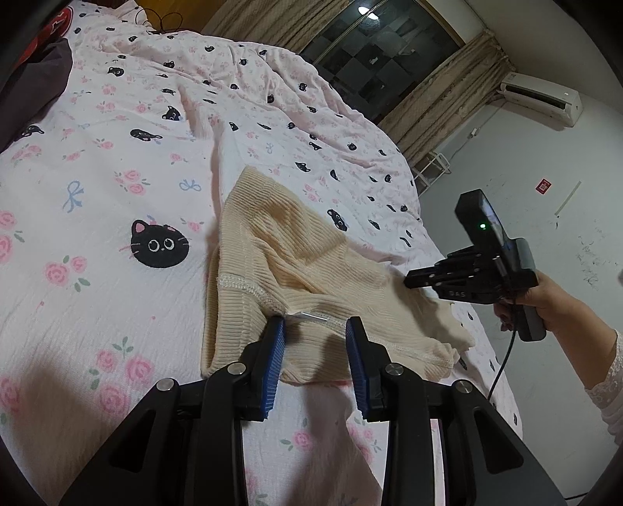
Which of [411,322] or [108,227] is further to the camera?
[411,322]

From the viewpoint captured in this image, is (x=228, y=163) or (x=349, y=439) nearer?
(x=349, y=439)

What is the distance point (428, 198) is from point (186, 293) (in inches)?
83.24

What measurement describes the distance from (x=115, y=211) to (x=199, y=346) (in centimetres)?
8.1

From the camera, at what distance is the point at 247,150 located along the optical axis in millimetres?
274

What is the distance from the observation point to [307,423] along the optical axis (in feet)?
0.288

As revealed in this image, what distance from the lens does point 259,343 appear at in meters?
0.090

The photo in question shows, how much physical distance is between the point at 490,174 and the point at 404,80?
3.523 feet

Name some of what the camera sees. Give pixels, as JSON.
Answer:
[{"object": "bed", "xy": [97, 311]}]

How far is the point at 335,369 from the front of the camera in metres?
0.113

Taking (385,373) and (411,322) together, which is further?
(411,322)

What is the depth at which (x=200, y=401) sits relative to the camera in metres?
0.060

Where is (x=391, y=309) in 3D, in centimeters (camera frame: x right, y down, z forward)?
(7.5, 4.3, 21.8)

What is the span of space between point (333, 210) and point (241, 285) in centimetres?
22.5

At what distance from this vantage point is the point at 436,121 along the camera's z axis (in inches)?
63.42

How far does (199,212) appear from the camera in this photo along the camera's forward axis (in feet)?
0.463

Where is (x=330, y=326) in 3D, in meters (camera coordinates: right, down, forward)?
(0.010, 0.034, 0.129)

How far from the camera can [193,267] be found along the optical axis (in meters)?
0.109
